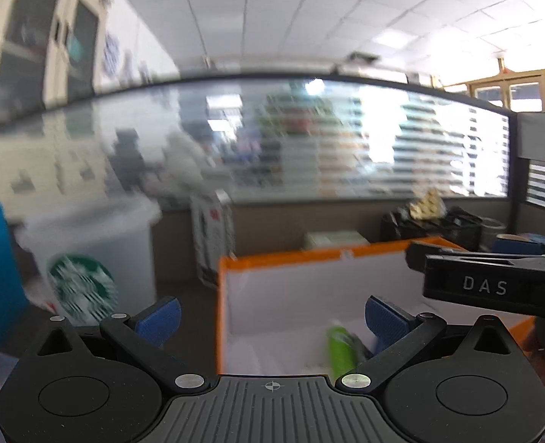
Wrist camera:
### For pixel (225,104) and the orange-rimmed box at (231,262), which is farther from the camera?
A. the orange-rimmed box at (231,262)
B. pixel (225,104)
B

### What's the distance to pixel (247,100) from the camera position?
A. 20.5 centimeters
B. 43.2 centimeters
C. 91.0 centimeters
B

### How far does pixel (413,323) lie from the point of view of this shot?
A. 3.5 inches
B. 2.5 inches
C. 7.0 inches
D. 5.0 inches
A

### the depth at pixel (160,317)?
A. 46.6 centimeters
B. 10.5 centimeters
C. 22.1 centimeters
B

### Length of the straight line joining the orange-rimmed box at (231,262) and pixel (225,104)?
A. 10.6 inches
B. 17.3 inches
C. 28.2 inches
A

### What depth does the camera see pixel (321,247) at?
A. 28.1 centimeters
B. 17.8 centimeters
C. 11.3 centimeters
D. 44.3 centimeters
D

